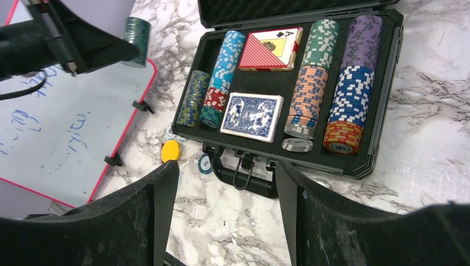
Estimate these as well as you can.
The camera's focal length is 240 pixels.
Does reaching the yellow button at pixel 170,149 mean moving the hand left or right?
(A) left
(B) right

(A)

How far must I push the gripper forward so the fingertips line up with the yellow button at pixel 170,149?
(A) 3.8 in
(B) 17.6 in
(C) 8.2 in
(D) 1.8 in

(C)

